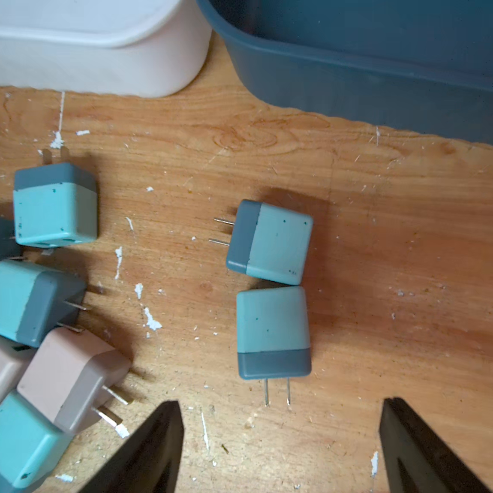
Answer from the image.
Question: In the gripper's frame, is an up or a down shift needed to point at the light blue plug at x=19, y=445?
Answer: In the end effector's frame, the vertical direction toward the light blue plug at x=19, y=445 is down.

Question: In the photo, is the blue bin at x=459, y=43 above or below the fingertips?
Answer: In the photo, the blue bin at x=459, y=43 is above the fingertips.

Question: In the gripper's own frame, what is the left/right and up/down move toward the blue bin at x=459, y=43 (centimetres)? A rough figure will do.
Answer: In the gripper's own frame, pointing the fingers straight at the blue bin at x=459, y=43 calls for a shift of 12 centimetres right and 12 centimetres up.

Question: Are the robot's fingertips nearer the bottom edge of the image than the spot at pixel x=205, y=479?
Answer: No.

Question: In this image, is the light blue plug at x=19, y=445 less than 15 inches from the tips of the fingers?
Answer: Yes.

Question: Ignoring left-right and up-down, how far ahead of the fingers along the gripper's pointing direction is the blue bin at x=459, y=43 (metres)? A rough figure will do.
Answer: The approach depth from the fingertips to the blue bin at x=459, y=43 is about 0.18 metres.

